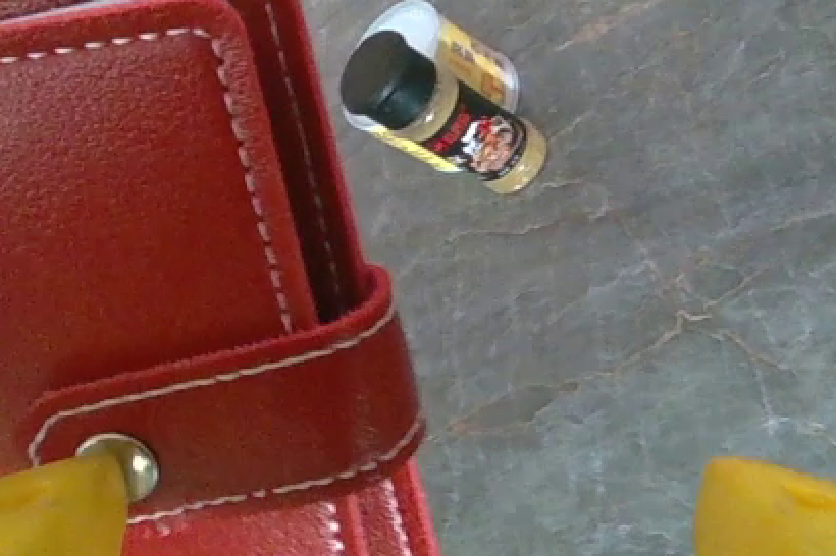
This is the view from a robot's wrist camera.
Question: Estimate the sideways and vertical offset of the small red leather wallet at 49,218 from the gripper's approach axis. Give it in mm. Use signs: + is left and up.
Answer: [+41, +31]

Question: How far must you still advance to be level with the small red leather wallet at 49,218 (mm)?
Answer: 10

